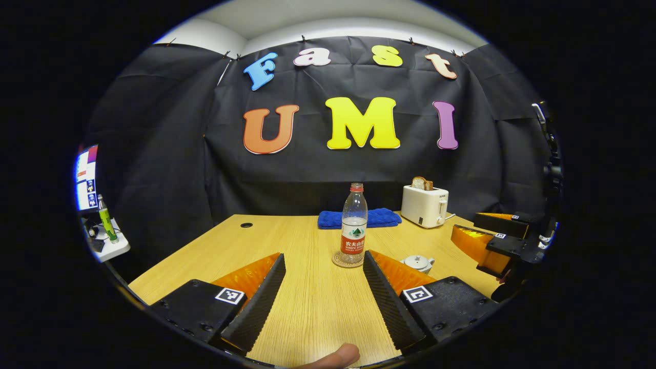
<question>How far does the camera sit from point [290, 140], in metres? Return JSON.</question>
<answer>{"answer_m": 0.696}</answer>
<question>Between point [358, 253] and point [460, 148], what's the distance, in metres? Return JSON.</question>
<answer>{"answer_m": 0.746}</answer>
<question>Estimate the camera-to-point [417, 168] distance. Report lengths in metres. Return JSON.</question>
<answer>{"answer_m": 0.680}</answer>
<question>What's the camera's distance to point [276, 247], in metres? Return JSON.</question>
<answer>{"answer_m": 0.422}</answer>
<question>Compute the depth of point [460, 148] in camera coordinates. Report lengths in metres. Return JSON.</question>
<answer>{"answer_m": 0.586}</answer>
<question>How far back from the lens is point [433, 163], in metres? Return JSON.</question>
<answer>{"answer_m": 0.661}</answer>
